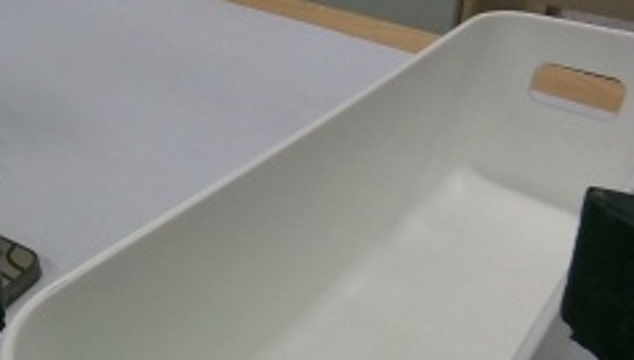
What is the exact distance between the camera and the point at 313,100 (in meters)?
0.422

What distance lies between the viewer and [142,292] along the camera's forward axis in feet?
0.539

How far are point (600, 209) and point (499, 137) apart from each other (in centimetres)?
24.8

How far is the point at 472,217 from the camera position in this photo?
1.047 feet

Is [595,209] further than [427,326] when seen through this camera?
No

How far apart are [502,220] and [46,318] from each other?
244 mm

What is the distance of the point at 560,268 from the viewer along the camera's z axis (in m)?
0.292

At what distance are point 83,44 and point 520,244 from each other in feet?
1.332

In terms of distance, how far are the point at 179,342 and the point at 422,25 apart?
1.590 meters

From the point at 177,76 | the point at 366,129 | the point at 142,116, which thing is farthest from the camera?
the point at 177,76

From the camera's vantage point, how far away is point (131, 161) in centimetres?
35.1

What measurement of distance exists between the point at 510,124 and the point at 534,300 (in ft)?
0.319

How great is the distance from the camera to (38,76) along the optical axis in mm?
450

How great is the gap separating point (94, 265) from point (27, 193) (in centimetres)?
20.7

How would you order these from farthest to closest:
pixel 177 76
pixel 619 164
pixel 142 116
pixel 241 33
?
pixel 241 33, pixel 177 76, pixel 142 116, pixel 619 164

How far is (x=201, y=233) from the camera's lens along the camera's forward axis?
177mm

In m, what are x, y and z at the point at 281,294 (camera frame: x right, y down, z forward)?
(-0.015, 0.046, 0.233)

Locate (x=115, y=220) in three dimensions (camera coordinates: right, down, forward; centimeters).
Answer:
(-11.0, 2.2, 30.3)

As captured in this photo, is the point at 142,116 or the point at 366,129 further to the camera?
the point at 142,116

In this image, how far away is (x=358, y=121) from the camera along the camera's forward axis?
232 mm

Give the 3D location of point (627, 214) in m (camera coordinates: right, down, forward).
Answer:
(0.042, 0.005, 0.087)

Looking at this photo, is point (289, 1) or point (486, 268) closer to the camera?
point (486, 268)

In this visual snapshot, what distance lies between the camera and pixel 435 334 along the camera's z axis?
25.4 cm
